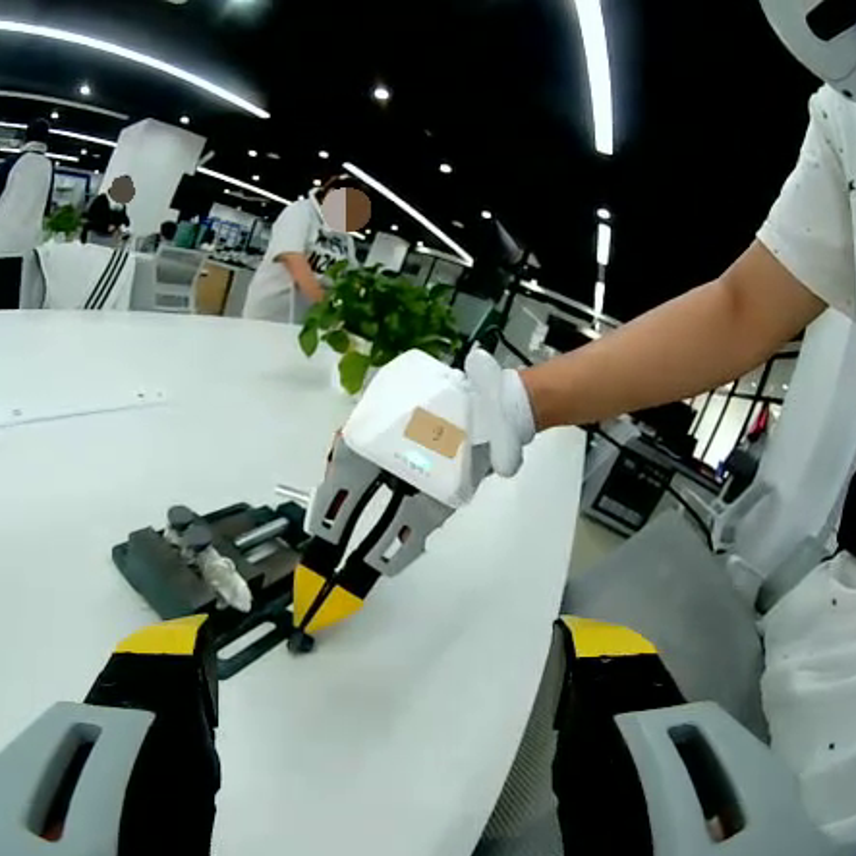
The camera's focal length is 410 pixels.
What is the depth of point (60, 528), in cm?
25.4
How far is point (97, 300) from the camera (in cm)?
88.2
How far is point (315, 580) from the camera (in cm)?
24.5
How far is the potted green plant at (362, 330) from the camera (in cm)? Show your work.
True size ≈ 31.2 cm
Endpoints: (308, 316), (452, 353)
Size in pixels = √((452 − 308)² + (353 − 316)²) = 149 px
Depth = focal length × true size / size in pixels = 410 × 31.2 / 149 = 85.9 cm
